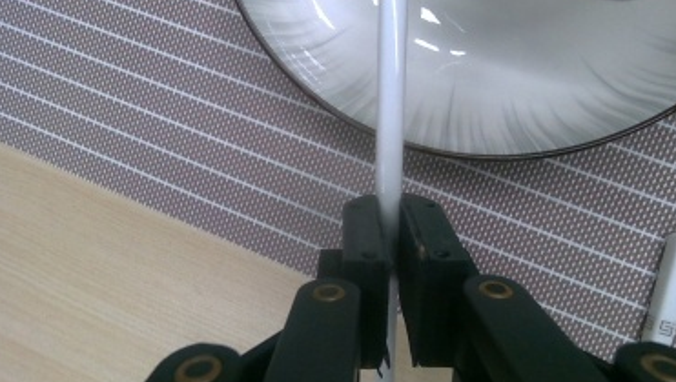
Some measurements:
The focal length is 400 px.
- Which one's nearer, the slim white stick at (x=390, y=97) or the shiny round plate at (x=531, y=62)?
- The slim white stick.
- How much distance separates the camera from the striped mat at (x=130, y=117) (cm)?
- Roughly 17.4 centimetres.
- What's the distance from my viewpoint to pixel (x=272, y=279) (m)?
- Roughly 0.164 metres.
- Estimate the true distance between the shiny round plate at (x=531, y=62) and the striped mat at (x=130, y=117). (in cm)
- Roughly 16.2 centimetres.
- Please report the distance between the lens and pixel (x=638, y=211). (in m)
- Roughly 0.138 metres.
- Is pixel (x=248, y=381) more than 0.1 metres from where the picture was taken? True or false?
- False.
